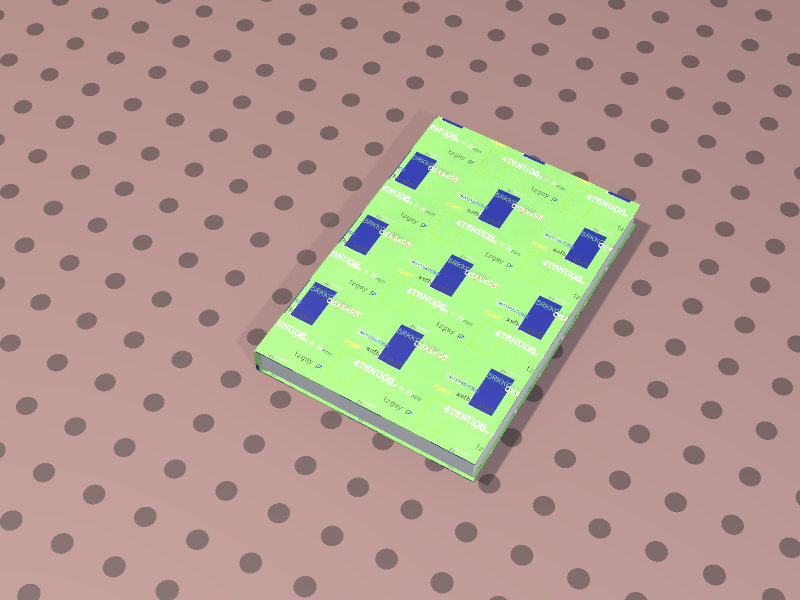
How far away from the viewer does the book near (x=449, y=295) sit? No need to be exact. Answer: Approx. 79 cm.
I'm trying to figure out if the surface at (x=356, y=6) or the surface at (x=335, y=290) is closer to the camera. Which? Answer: The surface at (x=335, y=290).
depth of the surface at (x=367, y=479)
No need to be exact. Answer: Approx. 75 cm.
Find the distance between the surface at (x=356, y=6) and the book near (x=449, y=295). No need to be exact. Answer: Approx. 25 cm.
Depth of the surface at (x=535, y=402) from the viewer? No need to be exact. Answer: Approx. 78 cm.
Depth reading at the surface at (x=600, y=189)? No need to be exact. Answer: Approx. 84 cm.
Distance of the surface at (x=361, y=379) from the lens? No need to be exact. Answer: Approx. 76 cm.
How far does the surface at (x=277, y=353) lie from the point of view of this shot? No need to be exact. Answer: Approx. 77 cm.
